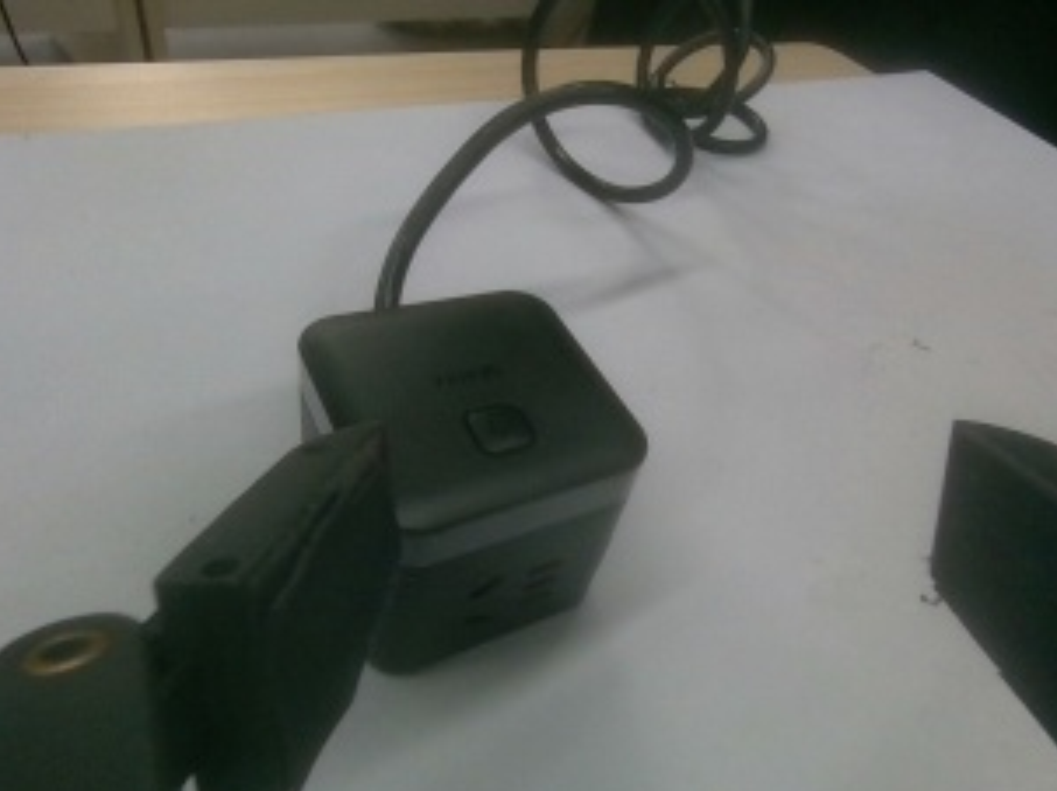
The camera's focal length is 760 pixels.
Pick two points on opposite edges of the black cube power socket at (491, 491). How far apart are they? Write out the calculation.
Actual span ≈ 7.7 cm
Edge pixels: (435, 301), (530, 620)
Span in pixels = √((530 − 435)² + (620 − 301)²) = 333 px
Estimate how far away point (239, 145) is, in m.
0.298
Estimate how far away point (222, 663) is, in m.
0.061
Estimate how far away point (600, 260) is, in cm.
30.4
